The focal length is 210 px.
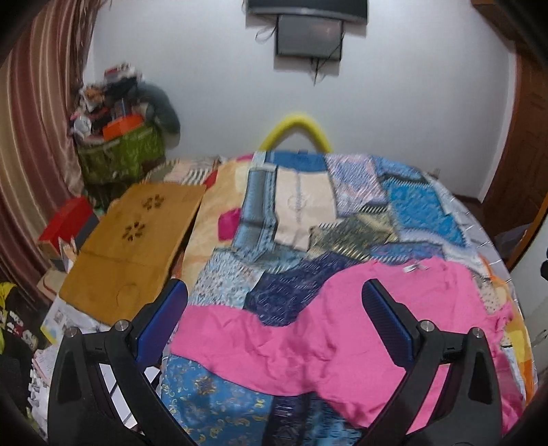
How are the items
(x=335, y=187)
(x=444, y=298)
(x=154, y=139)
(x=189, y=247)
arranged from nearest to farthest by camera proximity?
(x=444, y=298) < (x=189, y=247) < (x=335, y=187) < (x=154, y=139)

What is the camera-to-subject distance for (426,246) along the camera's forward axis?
374mm

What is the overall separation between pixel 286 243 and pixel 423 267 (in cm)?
29.8

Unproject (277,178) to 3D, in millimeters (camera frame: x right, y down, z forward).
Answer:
(8, -123, 606)

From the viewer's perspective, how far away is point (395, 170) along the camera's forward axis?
2.073 ft

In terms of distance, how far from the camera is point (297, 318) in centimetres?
27.8

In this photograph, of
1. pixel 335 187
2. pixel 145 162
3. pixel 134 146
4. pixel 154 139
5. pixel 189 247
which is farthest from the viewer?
pixel 154 139

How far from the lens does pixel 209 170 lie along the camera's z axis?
0.816 metres

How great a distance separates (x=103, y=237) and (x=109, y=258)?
10.0 centimetres

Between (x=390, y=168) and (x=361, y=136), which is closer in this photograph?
(x=390, y=168)

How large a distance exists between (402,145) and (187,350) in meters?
1.736

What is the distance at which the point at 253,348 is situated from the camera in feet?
0.839

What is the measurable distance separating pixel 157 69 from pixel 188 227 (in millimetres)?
1337

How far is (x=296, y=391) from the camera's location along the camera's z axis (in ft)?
0.624

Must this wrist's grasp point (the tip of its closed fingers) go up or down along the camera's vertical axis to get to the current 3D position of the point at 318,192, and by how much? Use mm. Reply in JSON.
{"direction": "up", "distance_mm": 117}

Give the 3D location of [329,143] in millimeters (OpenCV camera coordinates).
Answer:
(392, -549, 1391)

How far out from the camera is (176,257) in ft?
1.519

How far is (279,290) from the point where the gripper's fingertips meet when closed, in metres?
0.217

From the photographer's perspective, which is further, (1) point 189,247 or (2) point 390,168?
(2) point 390,168

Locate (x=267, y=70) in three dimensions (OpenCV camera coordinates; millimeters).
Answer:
(-45, -951, 1083)

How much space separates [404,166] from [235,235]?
2.116 ft

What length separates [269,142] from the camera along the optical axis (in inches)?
54.02

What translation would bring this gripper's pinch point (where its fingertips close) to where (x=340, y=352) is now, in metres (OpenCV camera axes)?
(0.083, 0.131, 0.089)

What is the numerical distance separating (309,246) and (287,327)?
22.9 cm

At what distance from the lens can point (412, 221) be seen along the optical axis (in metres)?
0.442

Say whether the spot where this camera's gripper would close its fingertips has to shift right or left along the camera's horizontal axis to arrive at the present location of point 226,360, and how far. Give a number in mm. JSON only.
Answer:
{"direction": "left", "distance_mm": 66}

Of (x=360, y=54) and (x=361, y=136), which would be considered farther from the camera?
(x=361, y=136)
